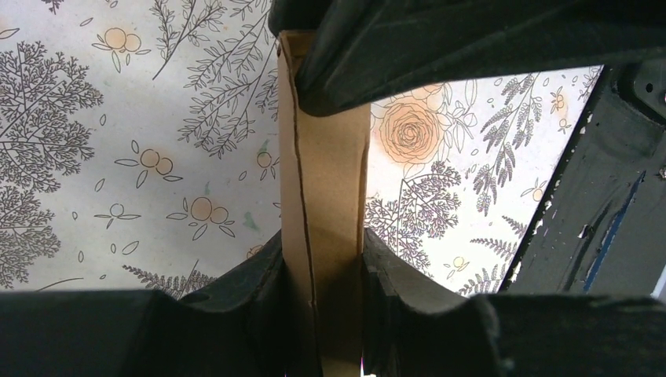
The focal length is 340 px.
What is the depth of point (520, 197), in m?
0.227
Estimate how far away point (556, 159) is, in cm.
23.1
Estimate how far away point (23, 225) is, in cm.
16.5
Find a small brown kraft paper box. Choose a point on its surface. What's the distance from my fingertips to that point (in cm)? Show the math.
Where the fingertips would meet: pixel (329, 234), depth ≈ 14.9 cm
Small brown kraft paper box: pixel (324, 143), depth ≈ 9.5 cm
Forward = object depth - fingertip depth = 9.5 - 14.9 = -5.4 cm
Right of the fingertips ≈ -0.1 cm
Down from the fingertips ≈ -3.2 cm
Straight-line distance = √(forward² + right² + down²) = √((-5.4)² + (-0.1)² + (-3.2)²) = 6.3 cm
